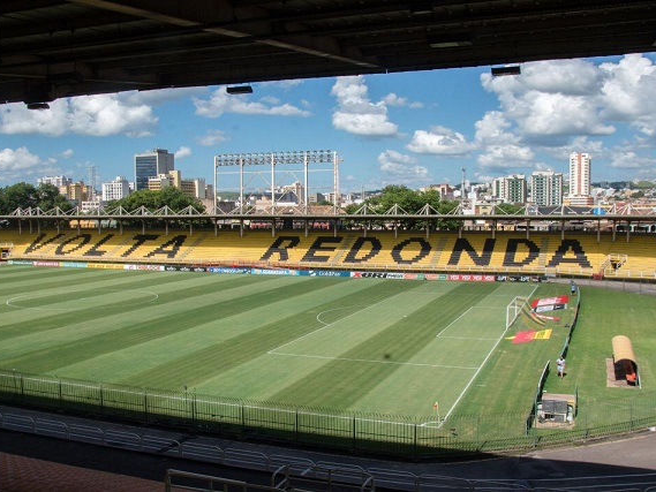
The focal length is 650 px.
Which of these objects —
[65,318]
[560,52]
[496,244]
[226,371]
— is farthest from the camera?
[496,244]

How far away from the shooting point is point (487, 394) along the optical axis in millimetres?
25066

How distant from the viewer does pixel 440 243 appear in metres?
70.3

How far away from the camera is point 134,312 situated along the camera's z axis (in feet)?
145

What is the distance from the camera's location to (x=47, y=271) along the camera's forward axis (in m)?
72.2

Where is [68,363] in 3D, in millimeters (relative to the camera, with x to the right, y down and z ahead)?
(-12001, 5442, 30229)

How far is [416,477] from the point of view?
15886 millimetres

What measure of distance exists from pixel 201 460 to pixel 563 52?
13996 mm

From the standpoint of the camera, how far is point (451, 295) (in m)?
51.2

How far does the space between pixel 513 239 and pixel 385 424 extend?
51.4 metres

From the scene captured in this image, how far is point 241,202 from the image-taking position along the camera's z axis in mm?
76854

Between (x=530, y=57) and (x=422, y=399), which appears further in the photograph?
(x=422, y=399)

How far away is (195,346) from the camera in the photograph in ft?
111

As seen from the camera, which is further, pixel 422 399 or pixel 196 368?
pixel 196 368

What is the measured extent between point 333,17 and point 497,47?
4.66 metres

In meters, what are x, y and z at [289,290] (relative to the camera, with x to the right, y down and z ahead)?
(-3.18, 3.77, 54.50)

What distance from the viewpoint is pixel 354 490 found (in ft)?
50.9

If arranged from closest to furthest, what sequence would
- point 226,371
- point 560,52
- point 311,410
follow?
point 560,52 < point 311,410 < point 226,371

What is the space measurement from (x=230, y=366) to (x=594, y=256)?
1772 inches

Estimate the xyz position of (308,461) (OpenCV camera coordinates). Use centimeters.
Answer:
(-51, 564, 1704)

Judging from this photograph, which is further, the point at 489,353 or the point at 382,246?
the point at 382,246

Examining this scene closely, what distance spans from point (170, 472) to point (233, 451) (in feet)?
35.1

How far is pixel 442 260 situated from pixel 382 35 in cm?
5398
